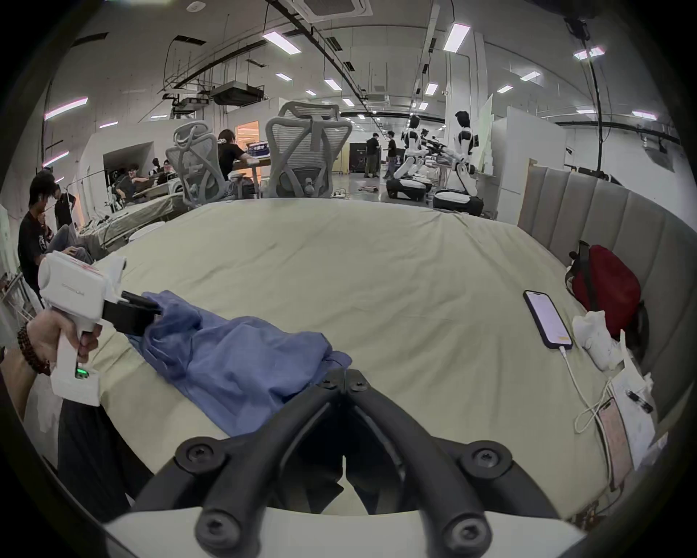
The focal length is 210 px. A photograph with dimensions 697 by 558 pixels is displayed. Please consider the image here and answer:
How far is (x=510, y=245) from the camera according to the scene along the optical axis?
0.577 m

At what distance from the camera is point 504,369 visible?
21.4cm

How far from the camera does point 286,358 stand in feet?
0.600

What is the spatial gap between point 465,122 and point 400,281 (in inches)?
114.64

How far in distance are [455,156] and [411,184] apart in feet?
3.743

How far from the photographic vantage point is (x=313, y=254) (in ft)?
1.573

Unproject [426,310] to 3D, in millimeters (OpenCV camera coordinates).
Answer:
(126, 51, 321)

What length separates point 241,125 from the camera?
5152mm

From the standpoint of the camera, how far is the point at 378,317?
30.8 cm

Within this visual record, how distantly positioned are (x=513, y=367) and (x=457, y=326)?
0.111 meters

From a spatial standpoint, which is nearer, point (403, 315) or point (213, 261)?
point (403, 315)

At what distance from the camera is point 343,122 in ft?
3.132

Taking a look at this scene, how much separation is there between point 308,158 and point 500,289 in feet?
3.767

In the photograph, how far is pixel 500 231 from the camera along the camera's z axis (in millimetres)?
707

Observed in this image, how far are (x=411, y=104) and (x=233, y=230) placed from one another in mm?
7830

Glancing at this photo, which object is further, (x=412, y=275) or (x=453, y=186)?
(x=453, y=186)

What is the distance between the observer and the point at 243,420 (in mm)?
154

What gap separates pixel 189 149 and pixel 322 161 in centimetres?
106.0

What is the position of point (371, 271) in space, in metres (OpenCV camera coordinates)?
(0.046, -0.017, 0.421)

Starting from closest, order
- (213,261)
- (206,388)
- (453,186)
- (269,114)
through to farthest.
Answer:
1. (206,388)
2. (213,261)
3. (453,186)
4. (269,114)

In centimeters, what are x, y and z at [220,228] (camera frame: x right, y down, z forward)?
(-48.4, -19.2, 67.1)

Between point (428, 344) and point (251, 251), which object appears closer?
point (428, 344)

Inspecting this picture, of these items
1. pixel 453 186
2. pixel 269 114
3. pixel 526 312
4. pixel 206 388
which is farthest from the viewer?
pixel 269 114
